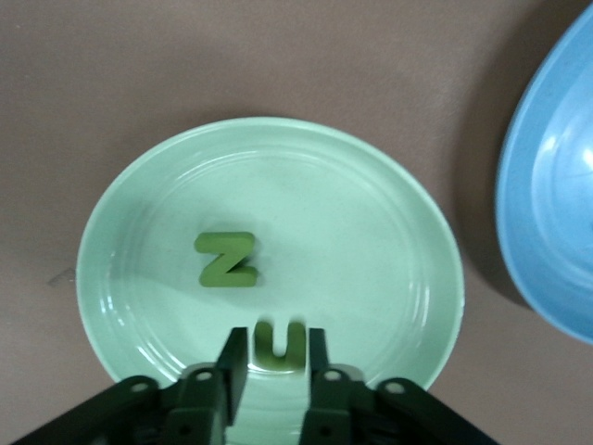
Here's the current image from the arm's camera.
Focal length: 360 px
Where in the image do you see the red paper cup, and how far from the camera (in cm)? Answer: Not in this picture.
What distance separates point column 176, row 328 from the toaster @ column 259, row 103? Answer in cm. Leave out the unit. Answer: No toaster in view.
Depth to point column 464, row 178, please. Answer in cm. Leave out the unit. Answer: 18.6
